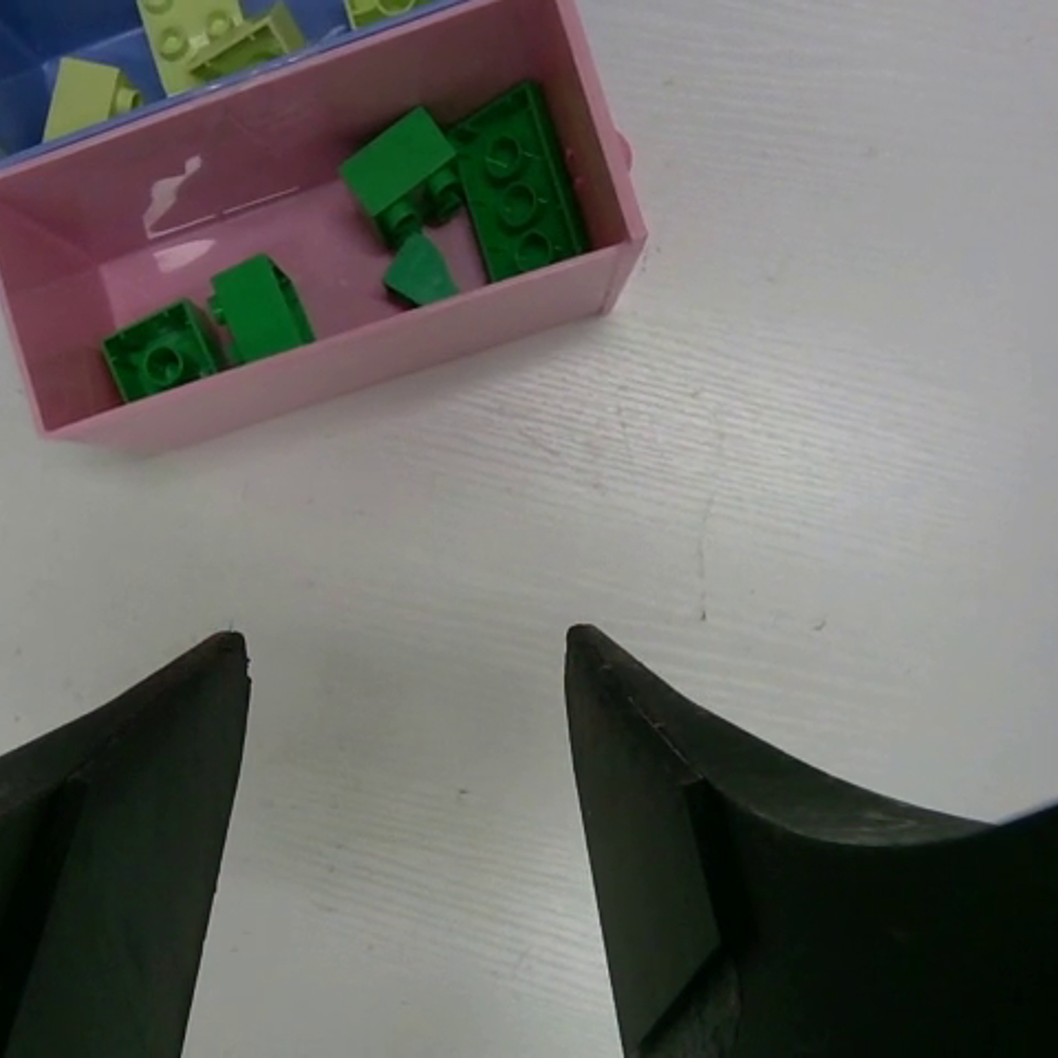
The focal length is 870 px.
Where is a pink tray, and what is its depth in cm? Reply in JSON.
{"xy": [106, 230], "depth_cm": 27.8}
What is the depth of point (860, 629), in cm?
28.2
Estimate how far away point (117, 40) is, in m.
0.299
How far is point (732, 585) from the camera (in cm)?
28.6
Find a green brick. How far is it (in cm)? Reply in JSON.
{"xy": [170, 351], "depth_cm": 28.2}
